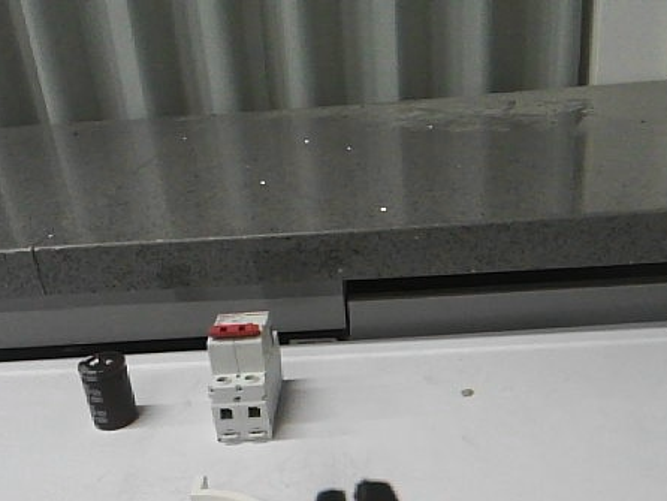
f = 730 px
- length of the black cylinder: 0.053 m
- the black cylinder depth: 0.490 m
